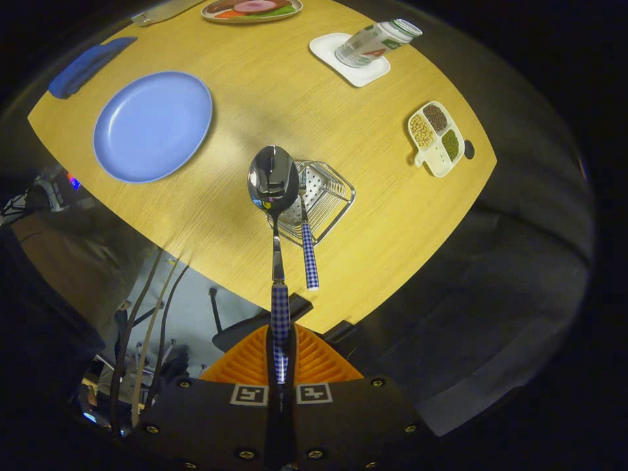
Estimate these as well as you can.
direct distance the surface at (372, 145)–the wooden table at (265, 97) (centimetres): 19.7
the wooden table at (265, 97) depth (from camera) (centimetres): 25.5
the surface at (347, 374) distance to camera (centimetres): 7.6
the fork at (307, 252) z-depth (centimetres): 24.3
